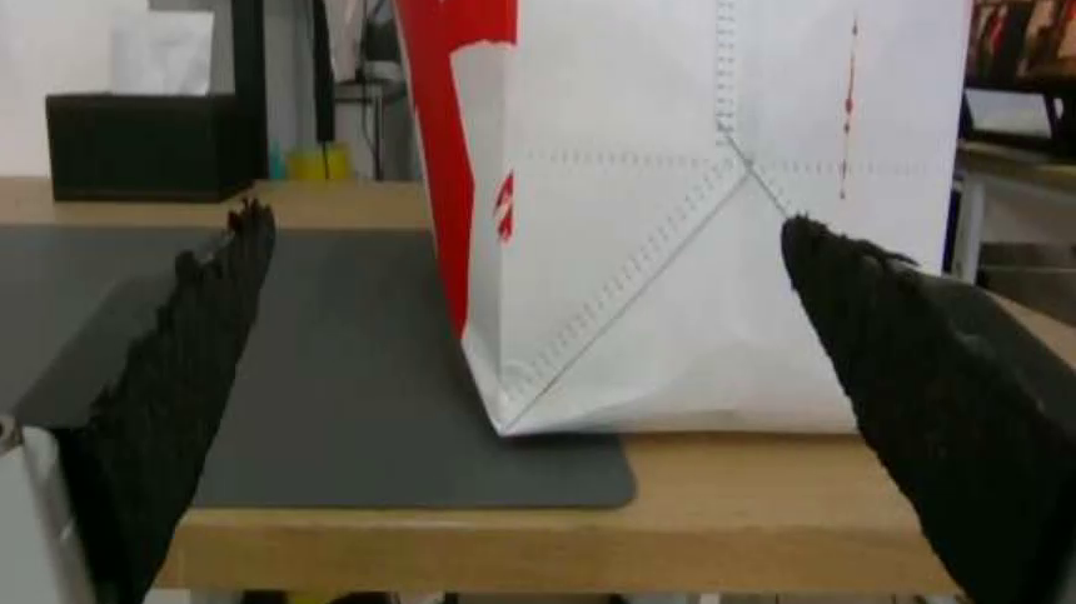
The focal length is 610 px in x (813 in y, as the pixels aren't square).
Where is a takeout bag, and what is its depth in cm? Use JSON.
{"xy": [677, 105], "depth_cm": 25.5}
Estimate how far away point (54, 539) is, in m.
0.064
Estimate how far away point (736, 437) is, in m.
0.290
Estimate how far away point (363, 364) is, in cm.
35.2
